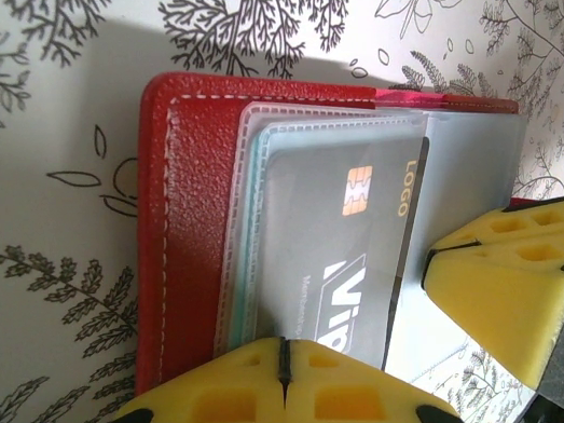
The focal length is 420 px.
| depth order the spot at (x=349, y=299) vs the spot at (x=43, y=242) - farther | the spot at (x=349, y=299) |
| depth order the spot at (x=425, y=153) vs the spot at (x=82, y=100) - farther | the spot at (x=425, y=153) |
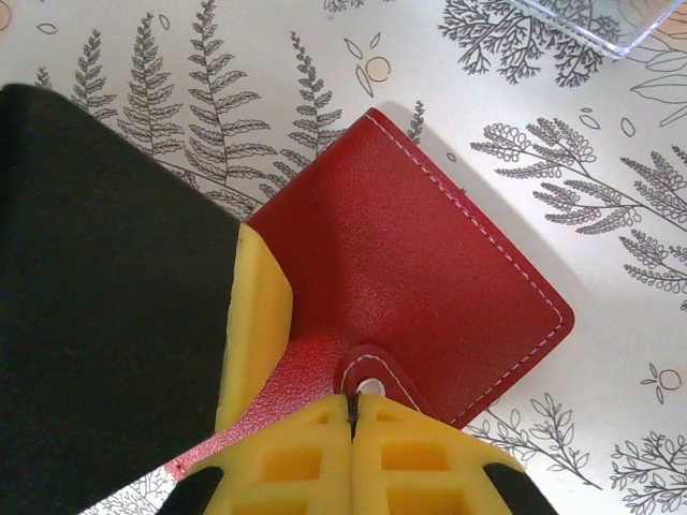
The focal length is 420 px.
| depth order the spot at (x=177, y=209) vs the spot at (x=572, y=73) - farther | the spot at (x=572, y=73) |
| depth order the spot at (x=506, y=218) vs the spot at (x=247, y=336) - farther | the spot at (x=506, y=218) |
